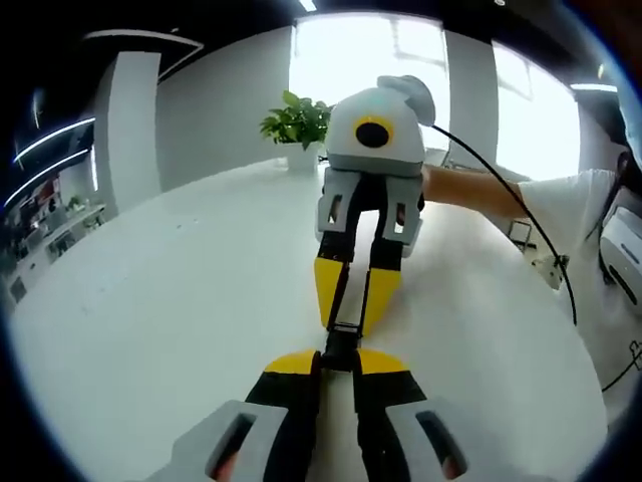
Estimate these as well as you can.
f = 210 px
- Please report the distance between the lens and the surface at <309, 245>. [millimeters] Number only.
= 275
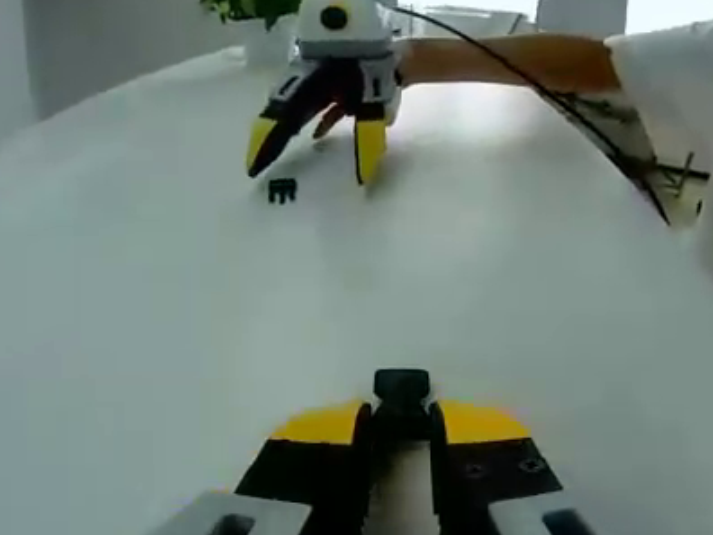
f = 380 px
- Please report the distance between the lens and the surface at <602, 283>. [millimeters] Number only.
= 183
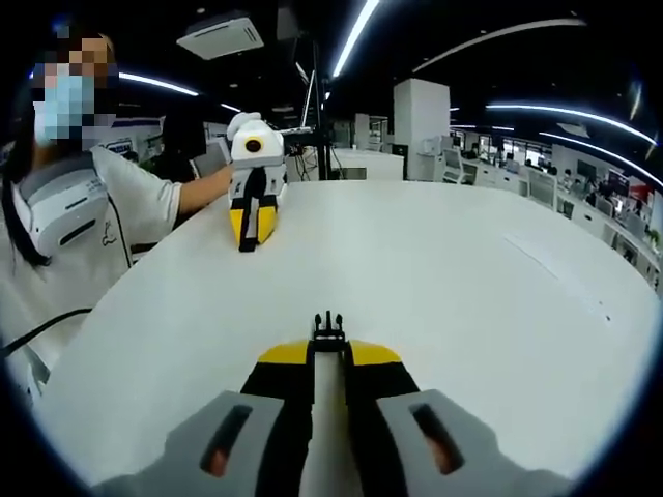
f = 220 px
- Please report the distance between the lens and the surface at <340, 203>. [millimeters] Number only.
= 429
